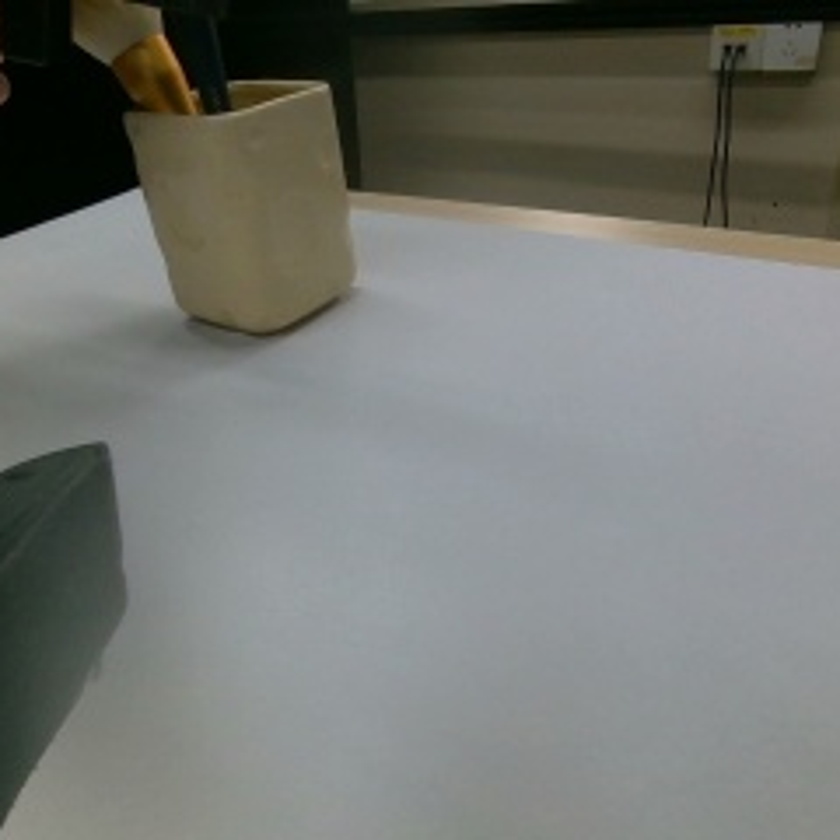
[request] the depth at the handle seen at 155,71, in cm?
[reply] Around 34.9 cm.
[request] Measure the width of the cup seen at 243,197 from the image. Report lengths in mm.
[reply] It's about 98 mm across.
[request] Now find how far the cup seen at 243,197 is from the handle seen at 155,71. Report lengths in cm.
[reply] That's roughly 7.3 cm.
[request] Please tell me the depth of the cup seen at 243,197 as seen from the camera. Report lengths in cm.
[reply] That's 34.4 cm.
